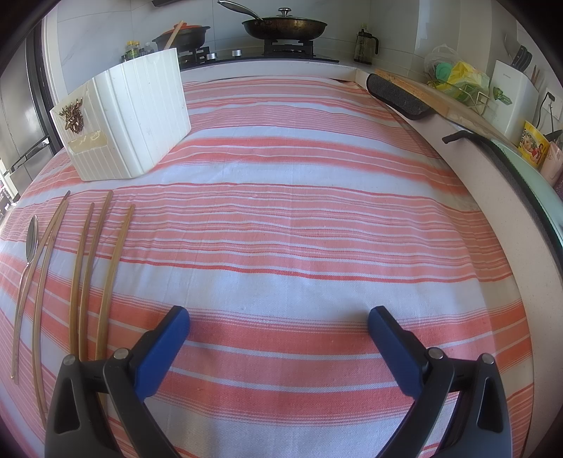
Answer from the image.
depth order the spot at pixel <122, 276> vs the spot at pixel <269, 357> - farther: the spot at pixel <122, 276>
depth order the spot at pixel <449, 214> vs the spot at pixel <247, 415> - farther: the spot at pixel <449, 214>
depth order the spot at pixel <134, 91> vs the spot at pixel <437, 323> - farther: the spot at pixel <134, 91>
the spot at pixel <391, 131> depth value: 26 cm
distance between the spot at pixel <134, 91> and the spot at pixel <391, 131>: 33 cm
